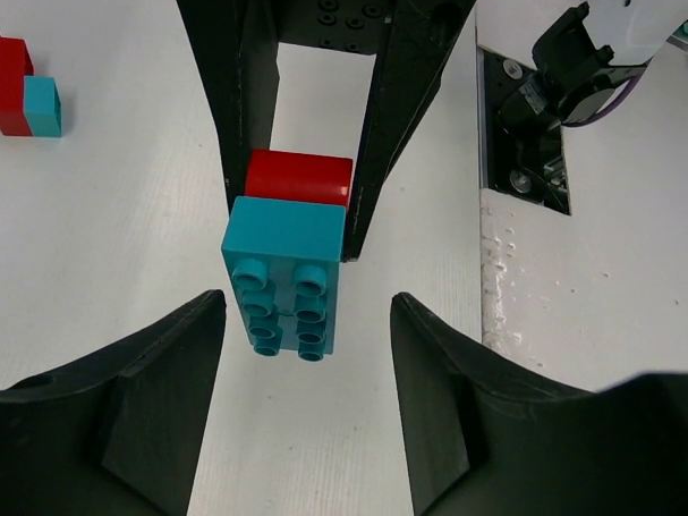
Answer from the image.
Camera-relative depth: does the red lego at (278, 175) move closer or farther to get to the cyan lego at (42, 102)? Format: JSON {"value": "farther"}
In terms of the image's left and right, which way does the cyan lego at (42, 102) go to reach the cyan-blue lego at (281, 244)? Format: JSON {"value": "right"}
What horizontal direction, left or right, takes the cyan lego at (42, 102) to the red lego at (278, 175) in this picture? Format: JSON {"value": "right"}
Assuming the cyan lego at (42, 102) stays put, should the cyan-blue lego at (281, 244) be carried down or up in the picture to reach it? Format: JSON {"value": "up"}
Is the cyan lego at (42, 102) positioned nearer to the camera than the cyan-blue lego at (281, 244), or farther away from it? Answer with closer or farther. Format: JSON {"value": "farther"}
